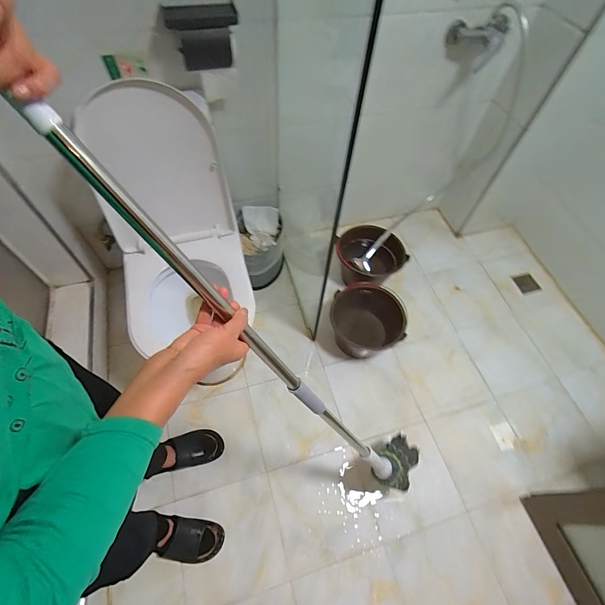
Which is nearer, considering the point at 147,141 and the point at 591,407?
the point at 147,141

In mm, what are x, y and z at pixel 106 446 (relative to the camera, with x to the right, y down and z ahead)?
(-183, 134, 321)

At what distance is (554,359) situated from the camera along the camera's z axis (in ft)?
4.912

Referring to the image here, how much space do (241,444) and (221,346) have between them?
0.895 metres

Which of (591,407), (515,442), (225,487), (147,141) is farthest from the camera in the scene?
(591,407)

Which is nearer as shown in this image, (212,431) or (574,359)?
(212,431)

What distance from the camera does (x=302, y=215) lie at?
1.445 meters

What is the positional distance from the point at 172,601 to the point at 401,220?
1.664m

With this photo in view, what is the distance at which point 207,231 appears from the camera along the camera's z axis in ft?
3.608

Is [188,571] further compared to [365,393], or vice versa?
[365,393]

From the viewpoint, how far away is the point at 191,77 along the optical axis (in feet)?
2.904

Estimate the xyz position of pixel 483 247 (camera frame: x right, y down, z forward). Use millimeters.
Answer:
(879, -269, 1672)

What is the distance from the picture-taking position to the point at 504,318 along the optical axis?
1483 mm

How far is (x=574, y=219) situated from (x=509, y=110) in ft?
1.773

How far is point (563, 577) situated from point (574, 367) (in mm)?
783

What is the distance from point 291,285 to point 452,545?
107.2 cm

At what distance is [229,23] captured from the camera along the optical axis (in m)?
0.770

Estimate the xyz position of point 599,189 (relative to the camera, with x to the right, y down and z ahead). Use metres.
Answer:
(1.164, -0.442, 1.349)

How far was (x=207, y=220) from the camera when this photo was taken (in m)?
1.082

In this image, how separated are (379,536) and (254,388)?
2.042ft

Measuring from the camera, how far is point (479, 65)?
3.752 feet

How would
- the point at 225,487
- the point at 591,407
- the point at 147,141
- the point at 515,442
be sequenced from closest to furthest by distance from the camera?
the point at 147,141 → the point at 225,487 → the point at 515,442 → the point at 591,407

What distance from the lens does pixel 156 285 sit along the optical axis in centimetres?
110.9
